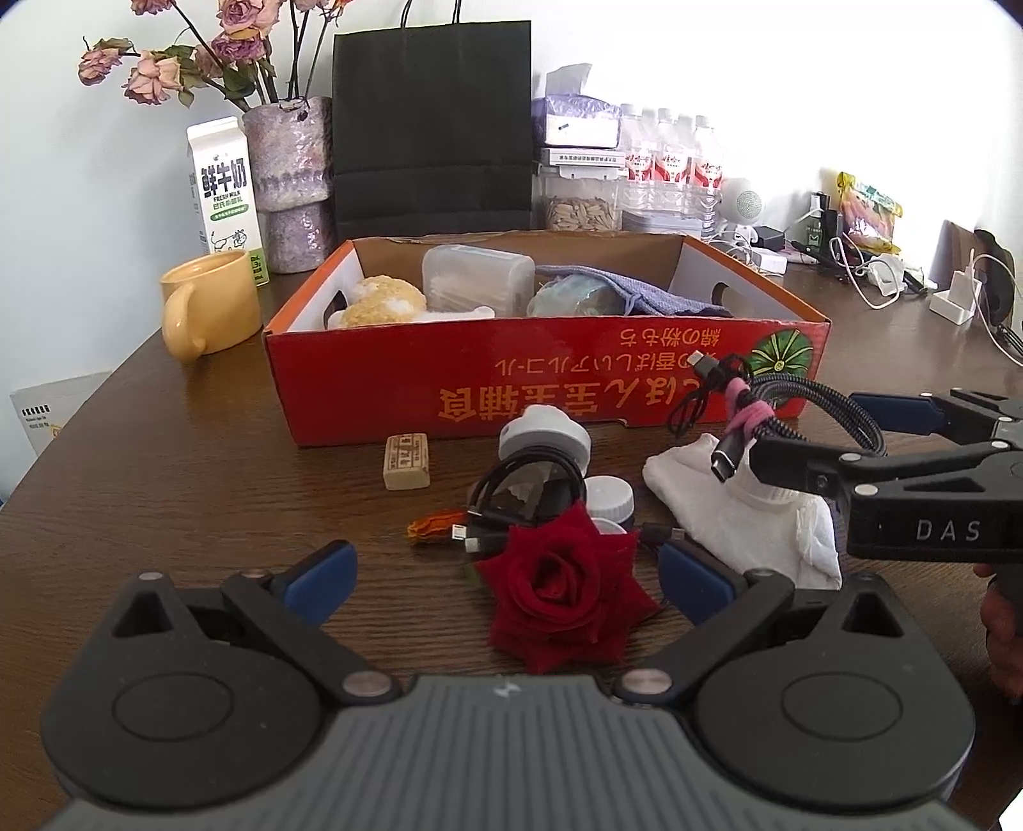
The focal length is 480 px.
Would the yellow mug seen at <211, 301> be on the right or left hand side of a person facing the camera head-on?
Answer: Right
Which side of the plush toy seen at <382, 298>, right or left from the camera's view, can a gripper come in from sideways with no risk of bumping the yellow mug seen at <211, 301>?
Answer: Right
The left gripper takes the small tan block seen at <406, 454> and the right gripper takes the yellow mug seen at <211, 301>, both held across their width. Which gripper is closed further, left arm or right arm?
Answer: Left arm
Is this statement true or false: the yellow mug seen at <211, 301> is smaller than the small tan block seen at <406, 454> in real life?
Answer: False
